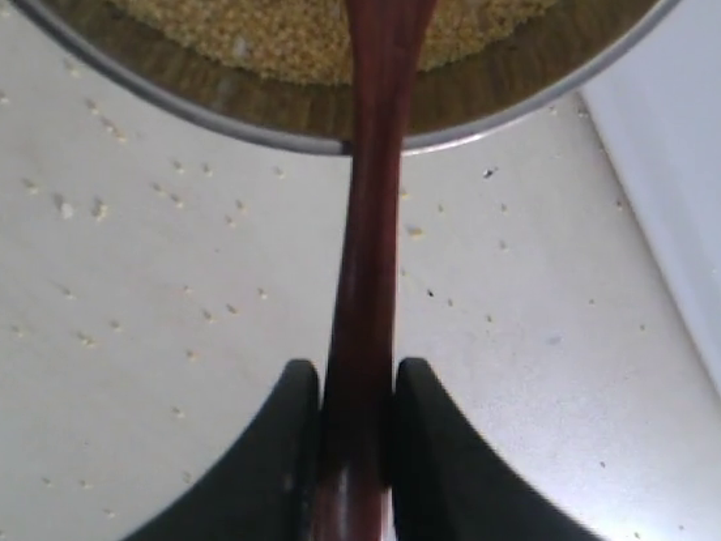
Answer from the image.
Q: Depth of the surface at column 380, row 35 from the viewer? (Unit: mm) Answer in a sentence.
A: In this image, the depth of the surface at column 380, row 35 is roughly 100 millimeters.
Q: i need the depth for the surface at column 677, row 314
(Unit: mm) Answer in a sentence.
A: From the viewpoint of this photo, the surface at column 677, row 314 is 246 millimeters away.
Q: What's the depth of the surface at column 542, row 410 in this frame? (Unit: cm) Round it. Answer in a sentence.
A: The distance from the camera to the surface at column 542, row 410 is 25 centimeters.
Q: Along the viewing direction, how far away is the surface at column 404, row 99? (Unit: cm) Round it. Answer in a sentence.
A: The surface at column 404, row 99 lies at roughly 10 centimeters from the camera.
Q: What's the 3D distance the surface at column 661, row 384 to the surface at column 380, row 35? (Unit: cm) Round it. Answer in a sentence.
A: The real-world distance between the surface at column 661, row 384 and the surface at column 380, row 35 is approximately 22 centimeters.
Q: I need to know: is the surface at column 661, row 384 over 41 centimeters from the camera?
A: no
